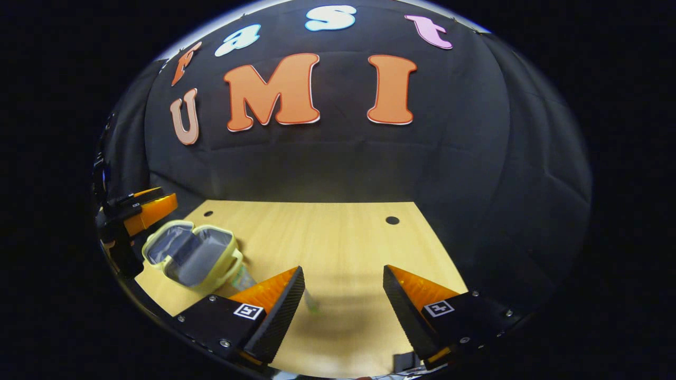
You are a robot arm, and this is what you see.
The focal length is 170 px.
checking depth order, the table @ (327,233) or pixel (227,261) nearer the camera? Answer in a sentence.
Answer:
Between pixel (227,261) and the table @ (327,233), the nearer to the camera turns out to be pixel (227,261).
how far between the table @ (327,233) and pixel (322,230)
Answer in a sentence.
Answer:
A straight line from the table @ (327,233) to pixel (322,230) would be 2.3 cm long.
Which of pixel (226,88) and pixel (470,256) is the camera farther from? Answer in a sentence.
Answer:
Checking pixel (226,88) against pixel (470,256), the farther from the camera turns out to be pixel (470,256).
Length of the straight line joining pixel (227,261) and pixel (358,240)? Answer in a sentence.
Answer:
Taking depth into account, pixel (227,261) and pixel (358,240) are 41.7 cm apart.
If you stretched a string from pixel (470,256) straight to pixel (258,117), how long would it be? Answer in a sentence.
Answer:
The direct distance between pixel (470,256) and pixel (258,117) works out to 116.1 cm.
So how far is pixel (226,88) from pixel (386,140)? Answer in a sentence.
Answer:
The vector from pixel (226,88) to pixel (386,140) has a length of 65.7 cm.
